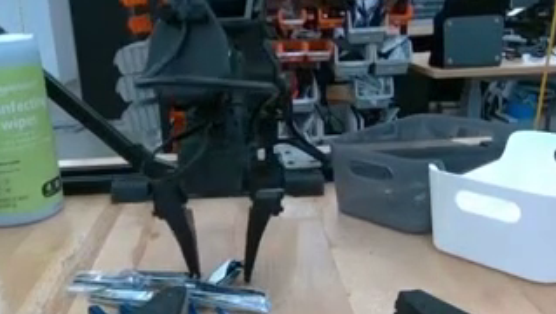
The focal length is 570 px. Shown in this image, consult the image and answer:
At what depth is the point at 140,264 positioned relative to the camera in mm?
535

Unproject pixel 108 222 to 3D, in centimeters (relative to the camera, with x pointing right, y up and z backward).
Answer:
(-19.8, -7.7, -64.2)

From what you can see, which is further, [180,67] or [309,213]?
[309,213]

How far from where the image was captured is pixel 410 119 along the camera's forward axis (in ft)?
2.465

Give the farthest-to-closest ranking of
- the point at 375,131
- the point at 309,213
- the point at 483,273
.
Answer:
the point at 375,131 > the point at 309,213 > the point at 483,273

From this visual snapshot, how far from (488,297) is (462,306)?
0.089ft

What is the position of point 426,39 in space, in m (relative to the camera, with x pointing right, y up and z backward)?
(0.644, 0.510, -2.605)

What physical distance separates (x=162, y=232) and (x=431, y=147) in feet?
1.061

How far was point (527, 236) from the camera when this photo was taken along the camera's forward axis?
1.551ft

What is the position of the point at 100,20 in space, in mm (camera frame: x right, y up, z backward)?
(-1325, 1007, -4193)

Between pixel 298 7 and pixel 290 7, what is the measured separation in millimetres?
34

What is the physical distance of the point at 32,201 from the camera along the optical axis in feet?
2.085

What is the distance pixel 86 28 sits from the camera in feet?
13.908

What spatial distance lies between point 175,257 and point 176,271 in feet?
0.101

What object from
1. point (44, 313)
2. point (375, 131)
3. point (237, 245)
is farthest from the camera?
point (375, 131)

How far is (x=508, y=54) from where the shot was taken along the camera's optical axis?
2356 millimetres

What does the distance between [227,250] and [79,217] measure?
0.210 meters

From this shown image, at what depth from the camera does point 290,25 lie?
7.532ft

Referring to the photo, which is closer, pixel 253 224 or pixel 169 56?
pixel 169 56

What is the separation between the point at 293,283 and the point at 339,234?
116 millimetres

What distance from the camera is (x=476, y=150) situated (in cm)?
65.2

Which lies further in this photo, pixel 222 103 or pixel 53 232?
pixel 53 232

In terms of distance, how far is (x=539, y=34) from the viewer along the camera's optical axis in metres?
2.676
